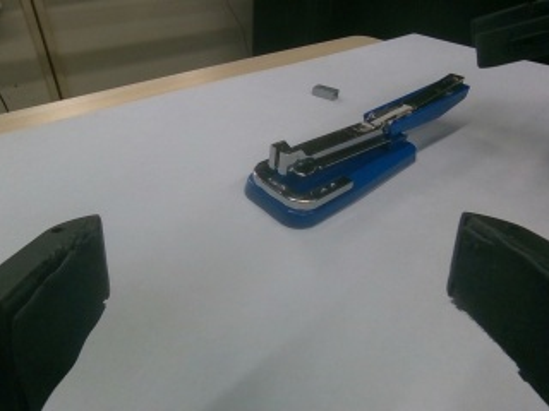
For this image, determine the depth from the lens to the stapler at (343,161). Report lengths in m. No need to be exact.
0.25 meters

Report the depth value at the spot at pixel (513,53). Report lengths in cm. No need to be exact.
27 centimeters

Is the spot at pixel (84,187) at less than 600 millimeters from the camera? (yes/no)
yes

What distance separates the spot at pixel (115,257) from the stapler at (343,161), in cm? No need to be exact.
15 centimeters

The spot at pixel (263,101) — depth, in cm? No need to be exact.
37 centimeters

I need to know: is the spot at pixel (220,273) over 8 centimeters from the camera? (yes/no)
yes

